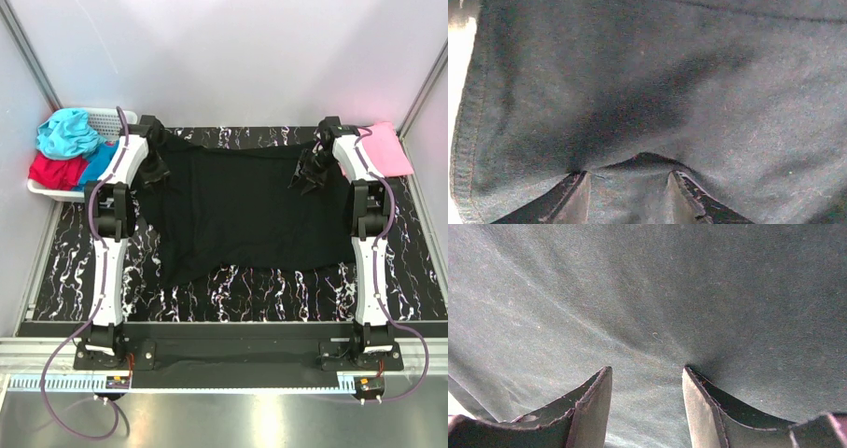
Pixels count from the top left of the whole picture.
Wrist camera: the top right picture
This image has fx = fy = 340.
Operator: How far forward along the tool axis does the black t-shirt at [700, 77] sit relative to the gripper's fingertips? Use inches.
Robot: Approx. 0.5 in.
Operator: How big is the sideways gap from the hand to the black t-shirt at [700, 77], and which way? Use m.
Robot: 0.027 m right or so.
